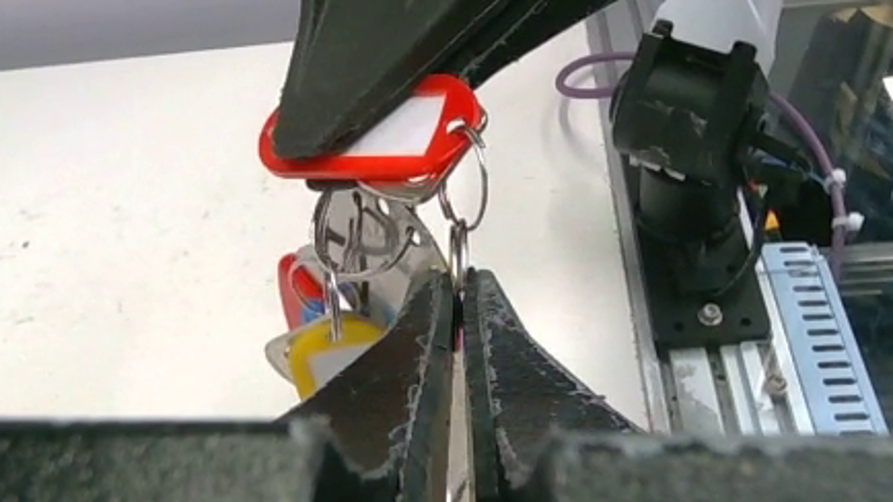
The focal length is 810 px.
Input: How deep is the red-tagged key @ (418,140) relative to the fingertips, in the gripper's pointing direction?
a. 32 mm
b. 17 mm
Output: b
